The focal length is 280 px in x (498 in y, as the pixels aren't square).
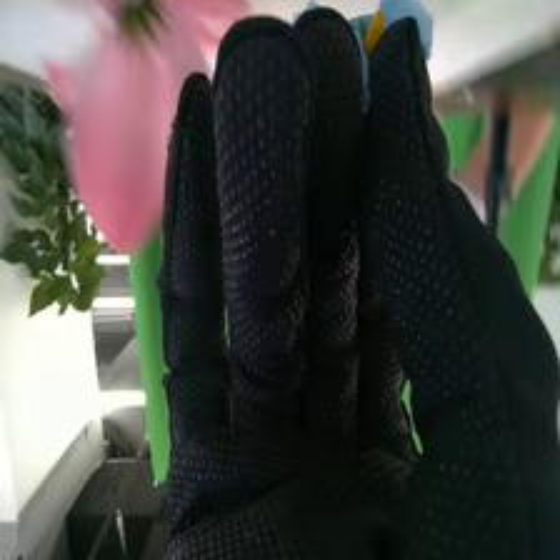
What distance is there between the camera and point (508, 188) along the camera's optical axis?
39.9 cm

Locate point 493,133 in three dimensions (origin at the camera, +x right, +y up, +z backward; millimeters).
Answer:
(310, 119, -411)

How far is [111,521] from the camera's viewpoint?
2185 mm

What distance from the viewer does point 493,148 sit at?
410mm

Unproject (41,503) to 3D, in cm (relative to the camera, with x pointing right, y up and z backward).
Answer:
(-177.7, -93.5, -206.3)

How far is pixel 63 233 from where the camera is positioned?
1913 millimetres

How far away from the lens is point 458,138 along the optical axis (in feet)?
2.188

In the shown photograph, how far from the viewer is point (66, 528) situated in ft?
7.291

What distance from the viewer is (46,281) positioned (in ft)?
6.373

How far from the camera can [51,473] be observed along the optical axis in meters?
2.143

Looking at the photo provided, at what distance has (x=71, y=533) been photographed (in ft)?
7.272
